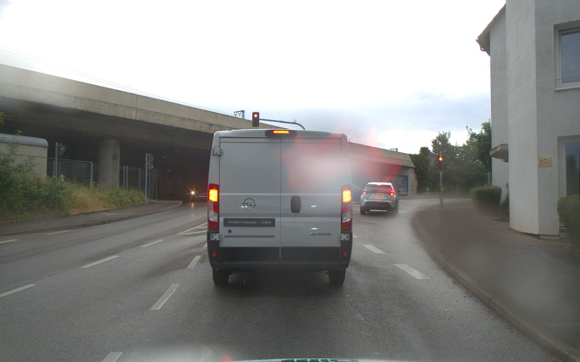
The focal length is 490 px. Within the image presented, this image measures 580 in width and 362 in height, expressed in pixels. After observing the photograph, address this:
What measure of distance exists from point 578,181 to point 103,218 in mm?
17601

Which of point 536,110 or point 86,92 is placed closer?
point 536,110

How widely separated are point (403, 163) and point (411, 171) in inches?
143

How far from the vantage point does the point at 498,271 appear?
8003mm

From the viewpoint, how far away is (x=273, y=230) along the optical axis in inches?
262

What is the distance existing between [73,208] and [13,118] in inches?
511

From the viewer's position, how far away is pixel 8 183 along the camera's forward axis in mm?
17770

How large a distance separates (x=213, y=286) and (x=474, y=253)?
5.91 metres

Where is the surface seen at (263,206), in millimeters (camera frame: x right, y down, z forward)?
(-420, 375, 6651)

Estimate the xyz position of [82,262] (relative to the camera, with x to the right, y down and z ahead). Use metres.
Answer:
(-4.14, 1.57, 9.49)

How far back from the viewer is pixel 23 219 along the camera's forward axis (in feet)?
58.8

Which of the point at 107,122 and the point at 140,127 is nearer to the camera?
the point at 107,122

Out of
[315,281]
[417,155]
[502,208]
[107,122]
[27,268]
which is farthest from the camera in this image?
[417,155]

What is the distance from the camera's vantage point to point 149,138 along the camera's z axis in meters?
38.6

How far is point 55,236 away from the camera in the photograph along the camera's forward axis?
1460 cm

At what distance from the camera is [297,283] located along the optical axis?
658 cm

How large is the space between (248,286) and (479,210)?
17.8 meters

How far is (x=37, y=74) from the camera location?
96.2 ft

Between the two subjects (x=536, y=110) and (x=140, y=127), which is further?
(x=140, y=127)

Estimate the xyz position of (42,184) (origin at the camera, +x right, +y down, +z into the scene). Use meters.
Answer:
(-10.25, 0.26, 19.79)

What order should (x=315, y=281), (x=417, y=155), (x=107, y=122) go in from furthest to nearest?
(x=417, y=155) > (x=107, y=122) > (x=315, y=281)

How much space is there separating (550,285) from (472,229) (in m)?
8.07

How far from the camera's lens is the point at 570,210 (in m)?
10.1
